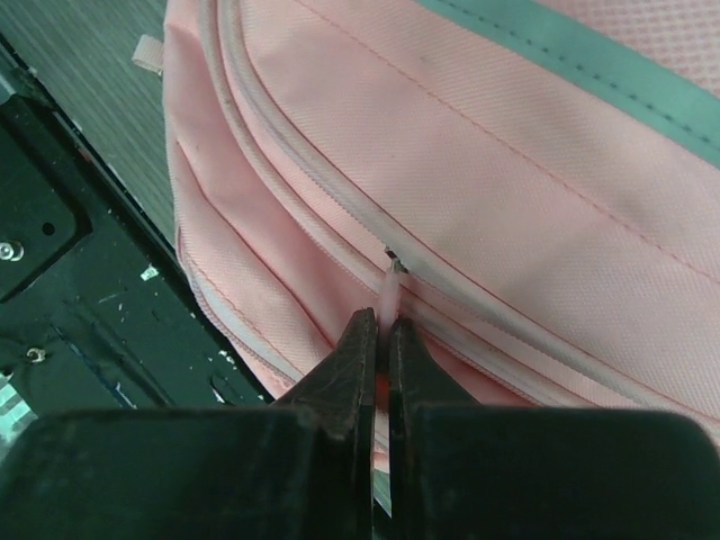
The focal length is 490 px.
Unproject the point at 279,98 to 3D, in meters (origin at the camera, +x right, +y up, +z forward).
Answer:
(-0.021, 0.045, 0.128)

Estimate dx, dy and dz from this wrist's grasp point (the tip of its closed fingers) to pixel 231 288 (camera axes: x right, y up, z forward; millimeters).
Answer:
(-47, 12, 5)

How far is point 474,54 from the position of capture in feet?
0.37

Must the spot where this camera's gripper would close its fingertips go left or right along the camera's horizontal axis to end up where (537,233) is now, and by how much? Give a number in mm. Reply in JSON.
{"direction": "right", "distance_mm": 34}

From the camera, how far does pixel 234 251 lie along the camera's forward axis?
155 millimetres

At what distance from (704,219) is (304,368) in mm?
110

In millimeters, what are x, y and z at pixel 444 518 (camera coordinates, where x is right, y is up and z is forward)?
(5, -16, 30)

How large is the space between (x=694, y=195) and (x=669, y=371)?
3.9 cm

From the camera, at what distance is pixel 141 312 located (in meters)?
0.25

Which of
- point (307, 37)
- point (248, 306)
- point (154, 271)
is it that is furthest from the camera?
point (154, 271)

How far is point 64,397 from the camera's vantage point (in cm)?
25.6

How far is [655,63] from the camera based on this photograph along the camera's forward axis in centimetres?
9.8

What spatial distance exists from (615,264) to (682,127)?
0.03 metres

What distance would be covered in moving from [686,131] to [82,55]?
0.821 feet

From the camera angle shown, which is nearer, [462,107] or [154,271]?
[462,107]

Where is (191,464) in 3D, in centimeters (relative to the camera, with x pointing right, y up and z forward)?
(-1.1, -1.3, 3.3)

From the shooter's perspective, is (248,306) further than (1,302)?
No

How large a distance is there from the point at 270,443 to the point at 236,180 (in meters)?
0.13

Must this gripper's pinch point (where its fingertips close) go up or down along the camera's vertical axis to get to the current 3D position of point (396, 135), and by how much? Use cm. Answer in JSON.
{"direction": "up", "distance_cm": 5.1}

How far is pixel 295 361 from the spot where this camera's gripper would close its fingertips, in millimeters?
29

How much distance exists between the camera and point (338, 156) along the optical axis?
4.93 inches

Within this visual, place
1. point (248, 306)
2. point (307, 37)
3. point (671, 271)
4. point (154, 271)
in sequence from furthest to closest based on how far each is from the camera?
point (154, 271), point (248, 306), point (307, 37), point (671, 271)

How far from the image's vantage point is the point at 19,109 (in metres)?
0.24

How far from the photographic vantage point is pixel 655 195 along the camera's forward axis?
0.324 feet

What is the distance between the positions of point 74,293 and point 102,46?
0.12 metres

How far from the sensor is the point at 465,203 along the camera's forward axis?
117 millimetres

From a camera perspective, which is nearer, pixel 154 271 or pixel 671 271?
pixel 671 271
